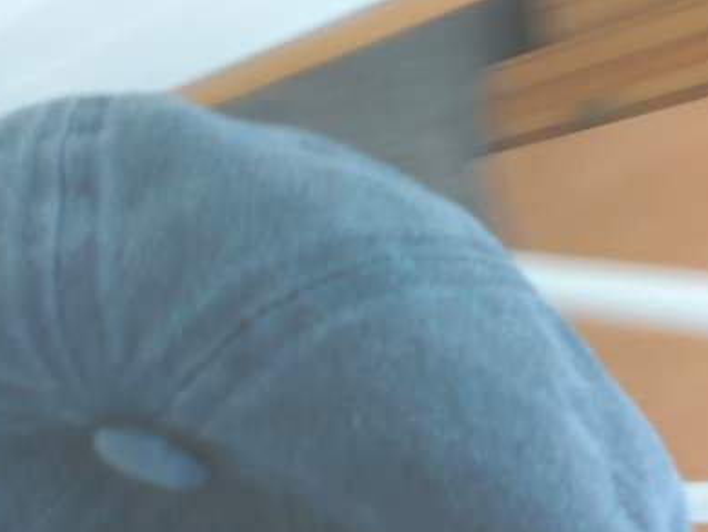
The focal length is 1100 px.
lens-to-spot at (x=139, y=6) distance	3 ft
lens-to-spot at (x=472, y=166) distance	6 ft
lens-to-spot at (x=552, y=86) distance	6 ft
